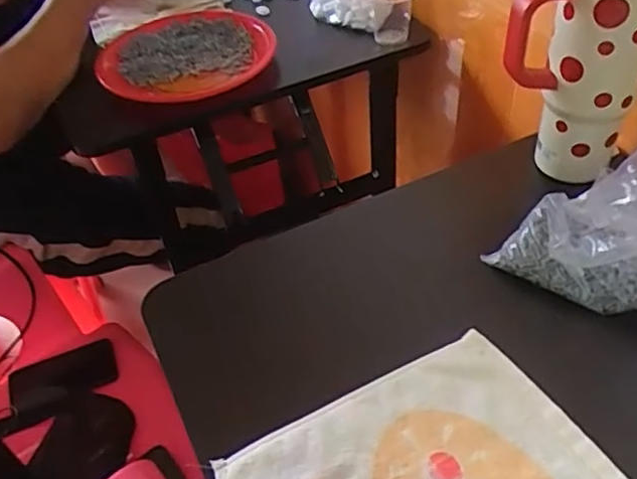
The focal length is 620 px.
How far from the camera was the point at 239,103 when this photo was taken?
809 mm

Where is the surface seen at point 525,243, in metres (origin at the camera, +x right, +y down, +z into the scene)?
(0.175, 0.003, 0.523)

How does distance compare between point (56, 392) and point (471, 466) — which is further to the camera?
point (56, 392)

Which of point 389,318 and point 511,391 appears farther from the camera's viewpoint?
point 389,318

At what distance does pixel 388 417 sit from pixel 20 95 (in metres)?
0.614

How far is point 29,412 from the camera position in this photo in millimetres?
1014

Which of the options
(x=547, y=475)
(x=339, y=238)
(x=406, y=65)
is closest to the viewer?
(x=547, y=475)

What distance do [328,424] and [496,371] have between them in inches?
5.22

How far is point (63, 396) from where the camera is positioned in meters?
1.028

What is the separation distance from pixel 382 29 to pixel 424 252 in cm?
39.9

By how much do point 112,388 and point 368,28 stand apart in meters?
0.689

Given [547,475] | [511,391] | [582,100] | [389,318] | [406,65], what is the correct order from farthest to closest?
[406,65] > [389,318] > [582,100] > [511,391] > [547,475]

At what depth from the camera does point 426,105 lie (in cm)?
95.0

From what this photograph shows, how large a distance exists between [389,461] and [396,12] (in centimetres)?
64.2

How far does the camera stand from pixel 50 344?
1.092 metres

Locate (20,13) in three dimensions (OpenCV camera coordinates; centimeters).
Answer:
(-51.9, -39.4, 108.7)

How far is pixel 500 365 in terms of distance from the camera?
470 mm

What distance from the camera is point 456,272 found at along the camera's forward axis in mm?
677

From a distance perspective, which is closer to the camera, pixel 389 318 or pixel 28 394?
pixel 389 318

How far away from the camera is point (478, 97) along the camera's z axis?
871 millimetres

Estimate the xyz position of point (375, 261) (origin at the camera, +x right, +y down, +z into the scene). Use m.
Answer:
(0.061, 0.023, 0.663)

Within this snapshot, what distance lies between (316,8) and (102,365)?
680 millimetres

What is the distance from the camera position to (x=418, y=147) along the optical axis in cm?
102.6
